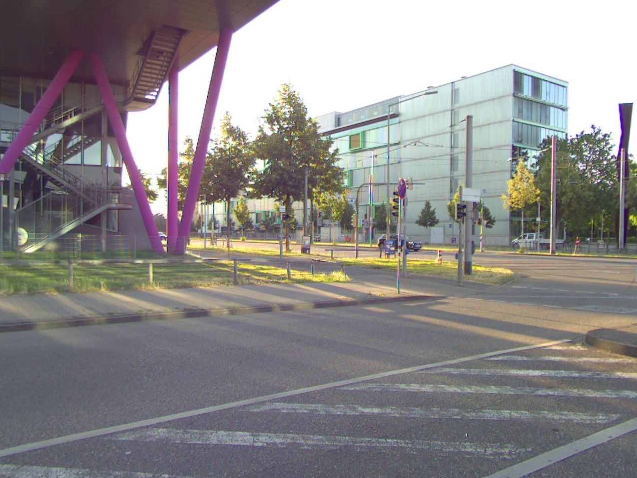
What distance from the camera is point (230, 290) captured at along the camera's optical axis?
12.5 m

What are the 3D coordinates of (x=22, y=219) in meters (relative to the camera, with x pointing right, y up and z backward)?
(-20.19, 1.29, -31.27)

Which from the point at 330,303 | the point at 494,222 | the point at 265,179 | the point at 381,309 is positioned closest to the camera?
the point at 381,309

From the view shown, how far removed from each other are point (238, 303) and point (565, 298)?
28.6ft

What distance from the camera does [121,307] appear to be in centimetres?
935

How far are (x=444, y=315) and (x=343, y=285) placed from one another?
489 cm

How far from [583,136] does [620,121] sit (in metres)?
4.37

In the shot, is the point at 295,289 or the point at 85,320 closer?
the point at 85,320

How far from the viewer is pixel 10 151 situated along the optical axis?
84.7ft

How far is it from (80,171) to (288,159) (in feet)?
50.4

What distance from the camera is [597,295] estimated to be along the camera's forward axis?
14.7 metres

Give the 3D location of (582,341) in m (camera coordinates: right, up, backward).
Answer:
(3.90, -1.46, -7.87)

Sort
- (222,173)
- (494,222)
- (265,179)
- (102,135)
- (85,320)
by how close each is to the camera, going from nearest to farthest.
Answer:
(85,320), (102,135), (265,179), (222,173), (494,222)

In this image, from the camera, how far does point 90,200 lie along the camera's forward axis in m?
32.1

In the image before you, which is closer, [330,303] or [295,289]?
[330,303]

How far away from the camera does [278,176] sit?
3750 cm

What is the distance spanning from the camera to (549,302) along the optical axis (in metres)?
13.0

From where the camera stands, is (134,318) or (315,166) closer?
(134,318)

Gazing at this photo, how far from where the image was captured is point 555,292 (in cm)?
1520

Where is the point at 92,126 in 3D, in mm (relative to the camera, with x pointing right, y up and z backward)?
(-16181, 7748, -33435)

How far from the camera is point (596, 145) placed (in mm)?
71648

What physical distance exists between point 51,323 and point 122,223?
2916 cm

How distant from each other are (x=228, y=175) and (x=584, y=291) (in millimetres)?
37213
